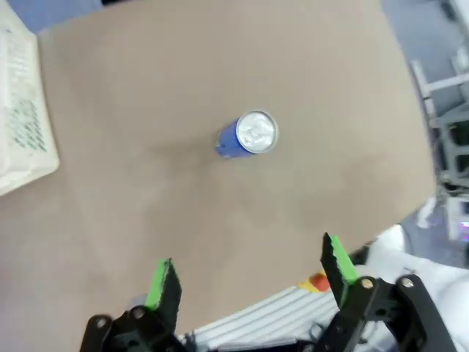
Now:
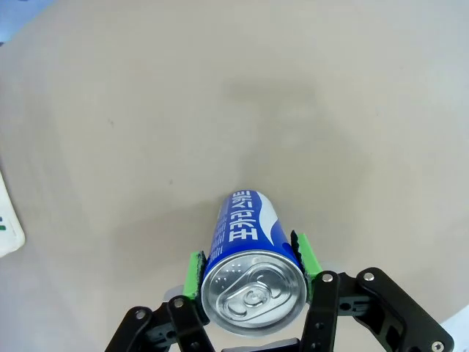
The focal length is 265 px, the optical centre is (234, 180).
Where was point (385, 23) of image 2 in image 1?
[300, 47]
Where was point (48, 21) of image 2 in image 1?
[106, 24]
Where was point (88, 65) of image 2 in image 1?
[138, 56]
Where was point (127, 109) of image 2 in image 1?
[163, 83]
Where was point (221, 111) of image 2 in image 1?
[217, 88]
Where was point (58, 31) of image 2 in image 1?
[115, 32]
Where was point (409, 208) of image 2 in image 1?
[322, 145]
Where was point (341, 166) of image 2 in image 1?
[279, 118]
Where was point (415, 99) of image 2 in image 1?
[318, 86]
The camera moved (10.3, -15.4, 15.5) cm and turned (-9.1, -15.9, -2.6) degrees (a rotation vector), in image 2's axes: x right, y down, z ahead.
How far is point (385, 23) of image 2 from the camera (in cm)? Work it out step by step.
In image 1: (300, 47)
Lens distortion: too large to triangulate
Depth ≈ 20.3 cm
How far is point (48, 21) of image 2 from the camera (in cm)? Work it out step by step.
In image 1: (106, 24)
Lens distortion: too large to triangulate
Depth ≈ 20.3 cm
